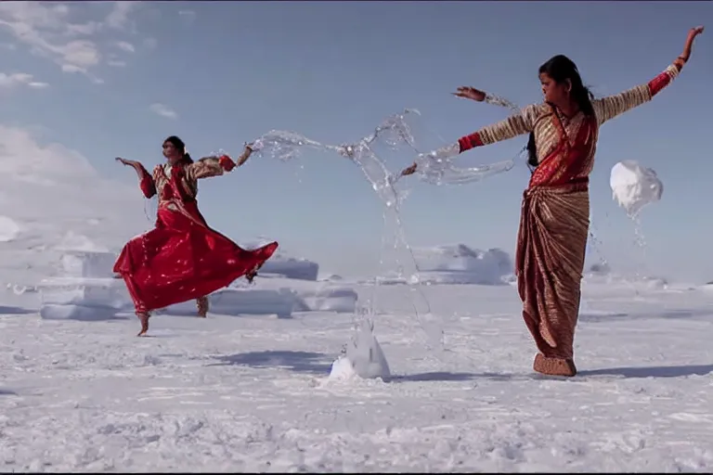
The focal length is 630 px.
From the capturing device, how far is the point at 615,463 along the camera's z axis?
207 cm

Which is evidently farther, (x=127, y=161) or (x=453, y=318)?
(x=453, y=318)

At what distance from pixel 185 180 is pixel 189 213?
332 mm

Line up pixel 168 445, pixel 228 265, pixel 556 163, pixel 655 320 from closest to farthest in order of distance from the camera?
1. pixel 168 445
2. pixel 556 163
3. pixel 228 265
4. pixel 655 320

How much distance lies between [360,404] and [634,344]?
411 centimetres

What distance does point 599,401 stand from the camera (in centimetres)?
322

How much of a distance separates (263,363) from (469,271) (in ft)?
52.8

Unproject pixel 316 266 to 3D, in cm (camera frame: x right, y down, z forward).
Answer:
(-107, 78, 1684)

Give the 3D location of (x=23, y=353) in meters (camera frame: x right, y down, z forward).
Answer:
(-2.77, 0.97, 5.27)

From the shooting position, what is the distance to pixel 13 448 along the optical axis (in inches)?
90.3

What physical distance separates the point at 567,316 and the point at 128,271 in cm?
368

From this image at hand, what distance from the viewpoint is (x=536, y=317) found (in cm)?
446

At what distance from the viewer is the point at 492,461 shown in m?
2.06

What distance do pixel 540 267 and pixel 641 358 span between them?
4.69 feet

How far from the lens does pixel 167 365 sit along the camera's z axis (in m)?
4.54

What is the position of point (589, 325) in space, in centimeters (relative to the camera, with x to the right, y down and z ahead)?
(325, 123, 884)

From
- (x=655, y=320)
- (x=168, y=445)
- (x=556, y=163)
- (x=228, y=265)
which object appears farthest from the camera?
(x=655, y=320)

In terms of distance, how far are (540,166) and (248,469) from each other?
320cm

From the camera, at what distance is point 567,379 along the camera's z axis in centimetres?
395

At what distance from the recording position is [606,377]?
4.06 m

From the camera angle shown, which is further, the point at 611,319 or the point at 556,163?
the point at 611,319

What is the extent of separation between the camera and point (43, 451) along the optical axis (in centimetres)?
223

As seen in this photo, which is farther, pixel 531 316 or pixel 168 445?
pixel 531 316
